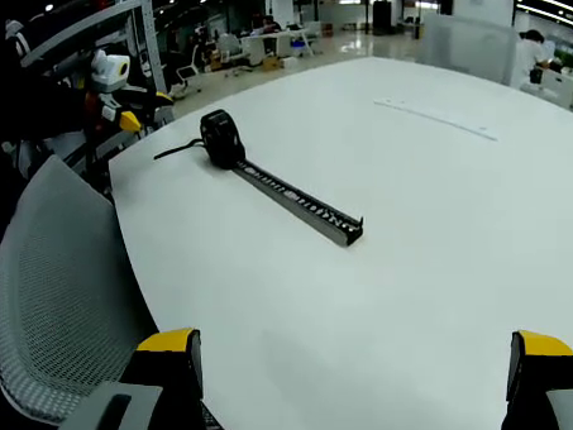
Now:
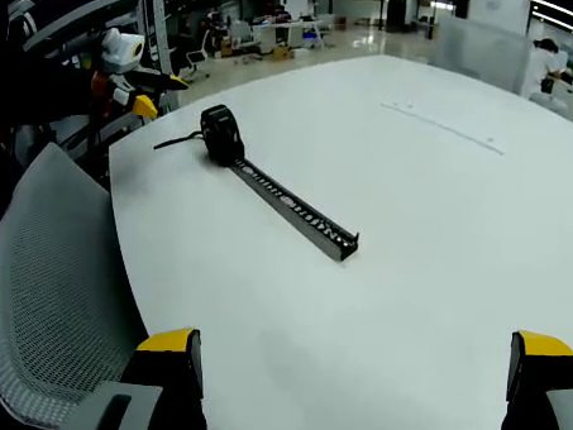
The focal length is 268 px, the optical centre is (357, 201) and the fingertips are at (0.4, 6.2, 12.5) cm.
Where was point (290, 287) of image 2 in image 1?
[298, 275]
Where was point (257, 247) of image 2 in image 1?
[264, 239]
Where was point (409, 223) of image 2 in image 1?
[410, 208]
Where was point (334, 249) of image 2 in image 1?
[340, 235]
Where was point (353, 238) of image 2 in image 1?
[358, 223]
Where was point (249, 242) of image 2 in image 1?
[256, 235]
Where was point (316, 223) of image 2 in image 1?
[321, 212]
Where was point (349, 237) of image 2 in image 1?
[354, 222]
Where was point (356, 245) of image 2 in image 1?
[361, 230]
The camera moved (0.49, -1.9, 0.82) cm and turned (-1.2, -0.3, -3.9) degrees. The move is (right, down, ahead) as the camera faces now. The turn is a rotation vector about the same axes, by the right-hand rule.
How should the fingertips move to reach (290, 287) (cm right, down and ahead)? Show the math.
Match in image 1: (298, 275)
Lens distortion: too large to triangulate
Estimated depth ~ 23.2 cm
Right of the camera ~ -6.2 cm
Down from the camera ~ 7.9 cm
From the fingertips = (right, down, depth) - fingertips = (-6.2, 7.9, 23.2) - (0.4, 6.2, 12.5) = (-6.6, 1.7, 10.7) cm
Between the fingers? no
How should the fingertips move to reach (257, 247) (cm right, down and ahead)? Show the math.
Match in image 1: (264, 239)
Lens distortion: small
Without the rotation = (264, 239) rotated by (1.2, 0.3, 3.9) degrees = (264, 227)
Disparity in y = 227 - 247 = -20 px
Pixels from centre = 227 - 201 = 26 px
Depth = (focal length * move down - pixels from centre * move ahead) / disparity = (268 * (-1.9) - 26 * 0.82) / (-20) = (-509.2 - 21.32) / (-20) = -530.52 / (-20) = 26.5 cm
Right of the camera ~ -10.5 cm
Down from the camera ~ 4.8 cm
From the fingertips = (right, down, depth) - fingertips = (-10.5, 4.8, 26.5) - (0.4, 6.2, 12.5) = (-10.9, -1.4, 14.0) cm
Between the fingers? no
